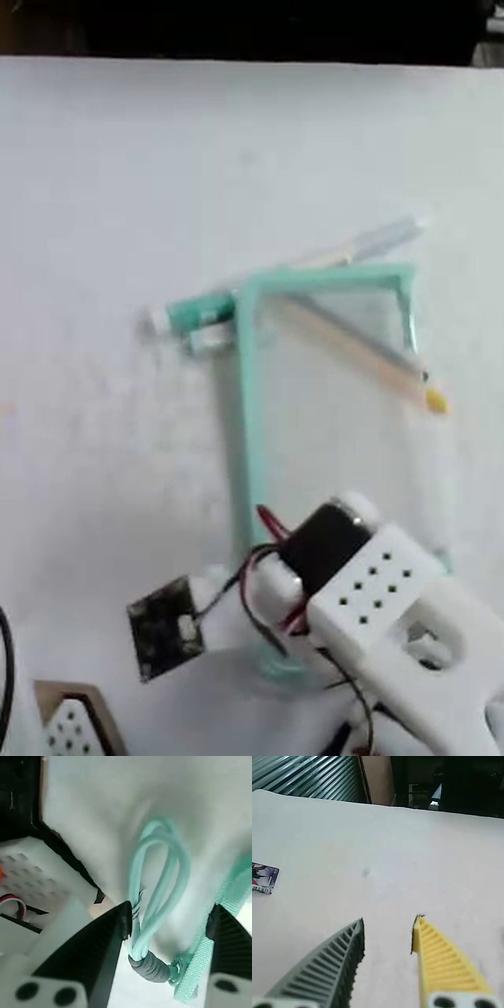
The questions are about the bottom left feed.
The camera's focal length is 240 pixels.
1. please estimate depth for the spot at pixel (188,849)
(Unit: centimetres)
~13.6 centimetres
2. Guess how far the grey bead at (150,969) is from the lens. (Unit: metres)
~0.165 metres
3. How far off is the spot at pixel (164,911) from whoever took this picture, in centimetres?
~14.6 centimetres
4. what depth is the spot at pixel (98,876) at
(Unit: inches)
~6.4 inches
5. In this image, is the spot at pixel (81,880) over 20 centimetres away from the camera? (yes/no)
no
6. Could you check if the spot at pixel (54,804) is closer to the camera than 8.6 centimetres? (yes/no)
no
